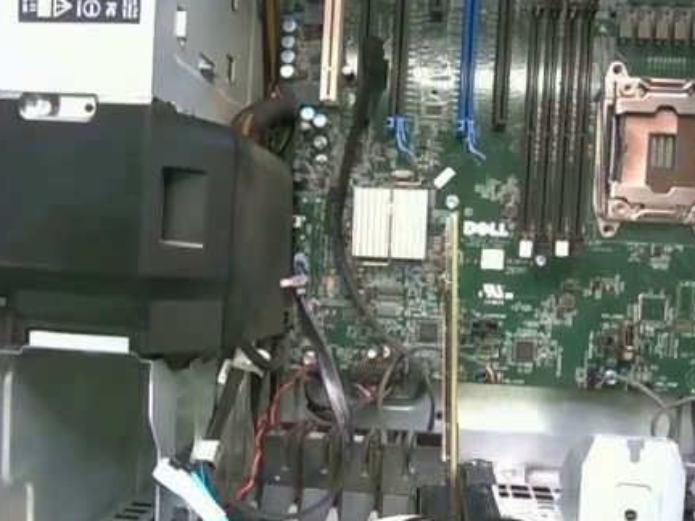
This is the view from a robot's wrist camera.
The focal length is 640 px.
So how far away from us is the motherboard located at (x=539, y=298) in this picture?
37.1 centimeters
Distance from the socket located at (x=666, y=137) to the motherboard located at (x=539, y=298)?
12.0 centimeters
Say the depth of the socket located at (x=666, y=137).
35.7 centimeters
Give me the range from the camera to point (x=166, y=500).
28.5 centimeters
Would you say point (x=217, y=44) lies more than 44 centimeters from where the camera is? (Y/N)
N
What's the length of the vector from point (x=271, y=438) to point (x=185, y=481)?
6.5 centimeters
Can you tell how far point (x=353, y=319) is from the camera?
39.0 centimeters
